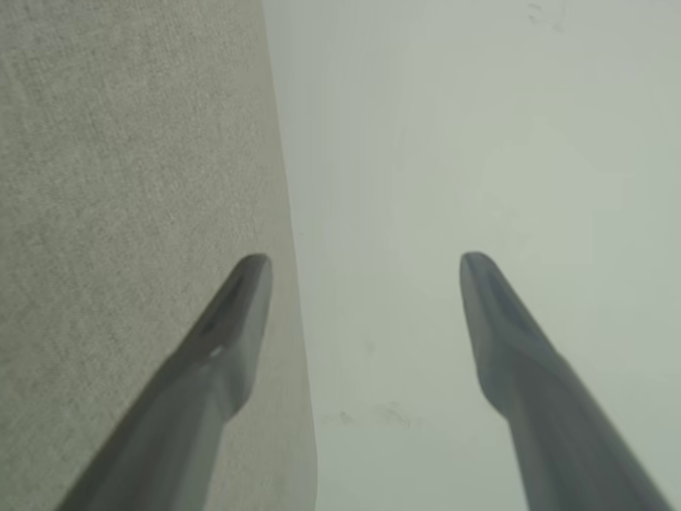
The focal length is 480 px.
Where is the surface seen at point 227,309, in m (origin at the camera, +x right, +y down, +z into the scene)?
(-0.021, 0.010, 0.091)

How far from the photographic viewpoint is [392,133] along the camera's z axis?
0.60 meters

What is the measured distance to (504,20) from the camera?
50.4cm

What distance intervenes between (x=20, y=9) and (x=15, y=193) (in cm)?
5.3

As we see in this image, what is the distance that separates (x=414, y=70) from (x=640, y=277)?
1.452 feet

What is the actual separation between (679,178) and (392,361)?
523 mm

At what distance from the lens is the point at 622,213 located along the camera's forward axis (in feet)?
2.01

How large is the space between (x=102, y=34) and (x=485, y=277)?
161 millimetres

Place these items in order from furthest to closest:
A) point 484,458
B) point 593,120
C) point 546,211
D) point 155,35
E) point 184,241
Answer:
point 484,458 → point 546,211 → point 593,120 → point 184,241 → point 155,35

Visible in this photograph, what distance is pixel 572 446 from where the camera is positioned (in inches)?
2.44

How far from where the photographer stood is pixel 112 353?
19.5 cm

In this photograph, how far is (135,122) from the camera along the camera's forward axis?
19.5 cm

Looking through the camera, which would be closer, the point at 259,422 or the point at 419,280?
the point at 259,422

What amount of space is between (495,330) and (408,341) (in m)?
0.75

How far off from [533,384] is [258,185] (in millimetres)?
281

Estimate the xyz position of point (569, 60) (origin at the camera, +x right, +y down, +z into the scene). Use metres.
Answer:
(0.260, -0.222, 0.516)

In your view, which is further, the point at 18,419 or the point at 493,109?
the point at 493,109

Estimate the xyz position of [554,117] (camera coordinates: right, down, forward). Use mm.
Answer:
(259, -167, 556)

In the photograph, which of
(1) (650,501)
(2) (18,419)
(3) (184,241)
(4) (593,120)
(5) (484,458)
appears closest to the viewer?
(1) (650,501)

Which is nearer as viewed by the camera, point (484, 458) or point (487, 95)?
point (487, 95)

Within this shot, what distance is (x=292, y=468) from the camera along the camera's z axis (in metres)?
0.48

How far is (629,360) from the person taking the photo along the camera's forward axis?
2.485 ft

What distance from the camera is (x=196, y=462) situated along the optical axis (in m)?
0.07
